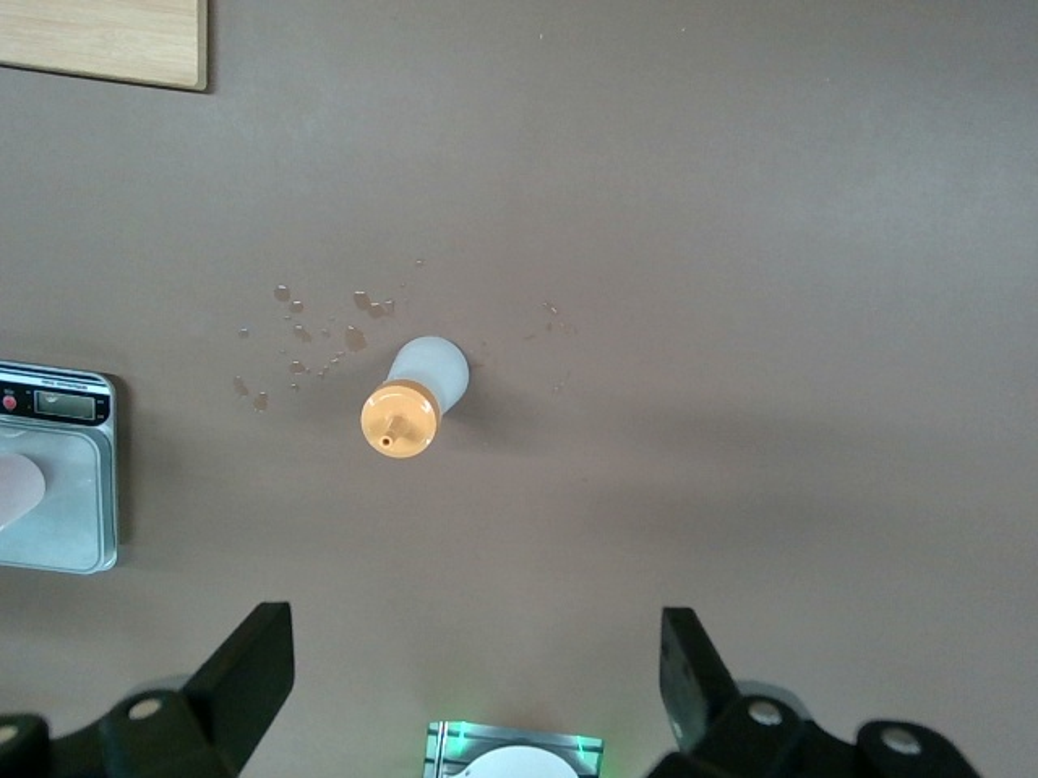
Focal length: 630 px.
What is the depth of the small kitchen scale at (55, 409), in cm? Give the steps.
True size ≈ 19.8 cm
Edges: (58, 368), (58, 571)
Size in pixels = 571 − 368 = 203 px
Distance = focal length × true size / size in pixels = 630 × 19.8 / 203 = 61.4 cm
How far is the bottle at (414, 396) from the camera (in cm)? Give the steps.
True size ≈ 4.5 cm
Edges: (388, 379), (441, 414)
Size in pixels = √((441 − 388)² + (414 − 379)²) = 64 px
Distance = focal length × true size / size in pixels = 630 × 4.5 / 64 = 44.3 cm
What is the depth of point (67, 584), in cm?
64.6
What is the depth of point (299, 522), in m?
0.63
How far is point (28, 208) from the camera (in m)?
0.56
